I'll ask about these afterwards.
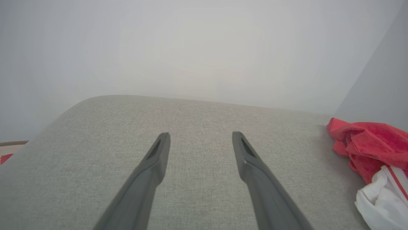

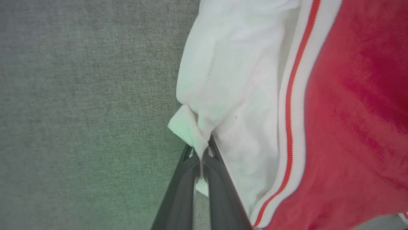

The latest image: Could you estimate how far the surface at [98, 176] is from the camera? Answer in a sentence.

It's 93 mm away.

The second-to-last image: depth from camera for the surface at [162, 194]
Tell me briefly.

Roughly 195 mm.

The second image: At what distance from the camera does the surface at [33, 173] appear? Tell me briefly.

Roughly 87 mm.

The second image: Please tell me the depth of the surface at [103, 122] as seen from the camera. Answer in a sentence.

The surface at [103, 122] sits about 89 mm away.

